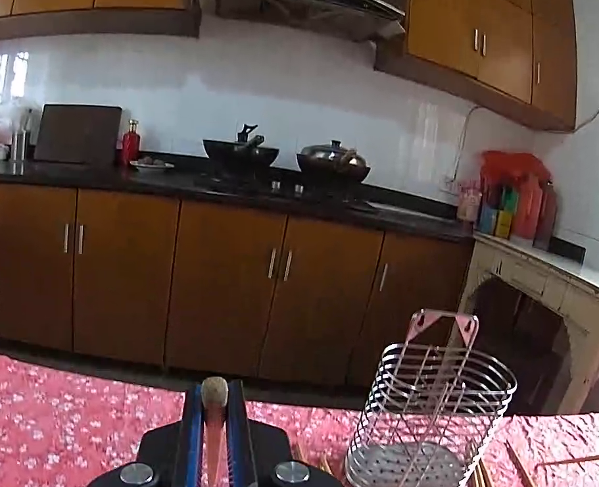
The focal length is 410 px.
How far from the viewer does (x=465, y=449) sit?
42.2cm

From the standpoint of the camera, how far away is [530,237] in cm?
186.9

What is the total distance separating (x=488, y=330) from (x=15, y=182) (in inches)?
74.49

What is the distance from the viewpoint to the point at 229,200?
54.48 inches

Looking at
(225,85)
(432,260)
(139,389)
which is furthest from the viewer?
(225,85)

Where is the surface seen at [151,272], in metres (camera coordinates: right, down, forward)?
(-0.529, 0.101, 1.388)

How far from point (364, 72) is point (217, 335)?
4.787 ft

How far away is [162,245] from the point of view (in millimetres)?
1373

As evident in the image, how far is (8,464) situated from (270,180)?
1524 millimetres

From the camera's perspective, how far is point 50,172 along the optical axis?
4.482 ft

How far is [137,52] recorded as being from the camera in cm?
172.0

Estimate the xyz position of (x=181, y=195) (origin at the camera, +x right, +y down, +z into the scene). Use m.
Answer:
(-0.399, -0.169, 1.351)

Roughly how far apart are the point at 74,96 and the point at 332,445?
1973 mm

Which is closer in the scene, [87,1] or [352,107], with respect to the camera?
[87,1]

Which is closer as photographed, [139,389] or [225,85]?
[139,389]

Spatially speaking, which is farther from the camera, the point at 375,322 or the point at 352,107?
the point at 352,107

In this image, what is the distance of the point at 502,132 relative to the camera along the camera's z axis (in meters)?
2.134

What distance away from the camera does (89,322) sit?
1.385 meters

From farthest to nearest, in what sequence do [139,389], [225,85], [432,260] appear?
[225,85], [432,260], [139,389]

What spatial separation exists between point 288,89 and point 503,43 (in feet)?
3.699

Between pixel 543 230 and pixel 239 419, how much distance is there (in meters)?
2.246

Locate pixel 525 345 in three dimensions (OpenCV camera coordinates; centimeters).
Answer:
(90.2, 35.7, 137.8)

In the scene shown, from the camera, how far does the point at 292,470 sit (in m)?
0.074
